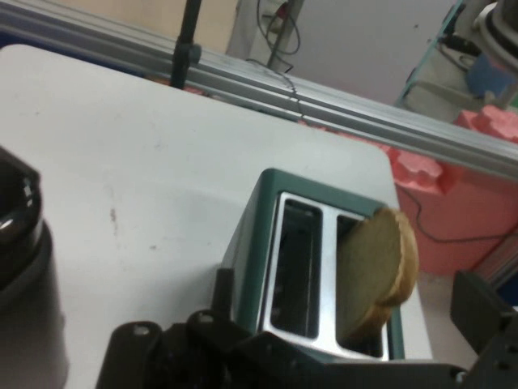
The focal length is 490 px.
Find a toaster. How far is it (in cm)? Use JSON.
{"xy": [252, 250], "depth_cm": 37.6}
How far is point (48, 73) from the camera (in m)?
0.679
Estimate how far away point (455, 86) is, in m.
2.252
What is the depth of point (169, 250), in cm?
53.9
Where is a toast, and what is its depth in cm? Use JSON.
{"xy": [378, 271], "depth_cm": 36.2}
